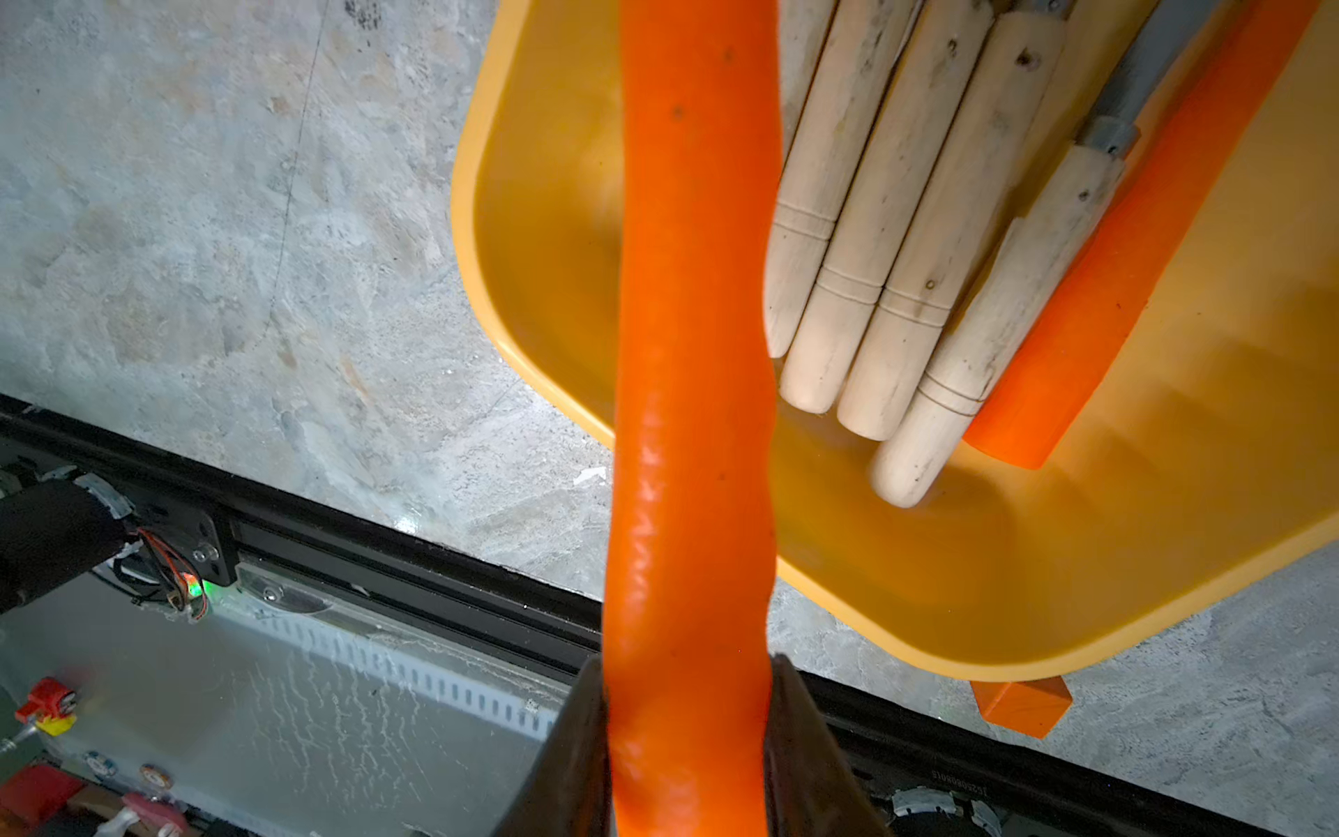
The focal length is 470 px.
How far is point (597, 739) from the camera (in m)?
0.070
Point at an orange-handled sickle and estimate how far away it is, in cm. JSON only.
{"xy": [1053, 376], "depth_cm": 17.5}
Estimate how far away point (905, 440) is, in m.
0.188
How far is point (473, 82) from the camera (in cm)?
19.2
